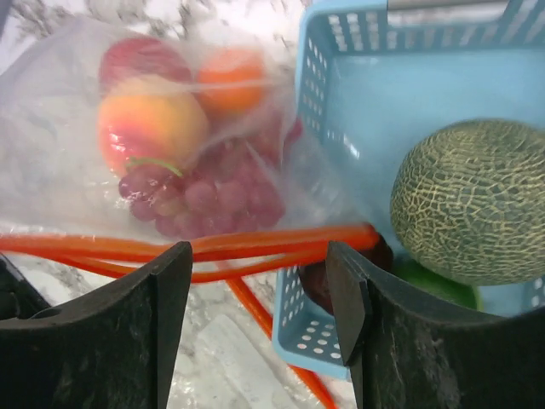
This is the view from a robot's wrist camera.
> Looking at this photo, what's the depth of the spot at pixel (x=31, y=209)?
Roughly 497 millimeters.
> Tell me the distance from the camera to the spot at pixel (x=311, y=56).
279 millimeters.
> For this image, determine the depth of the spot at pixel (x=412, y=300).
Approximately 81 millimeters.
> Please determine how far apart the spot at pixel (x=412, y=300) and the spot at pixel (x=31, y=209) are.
~575 millimeters
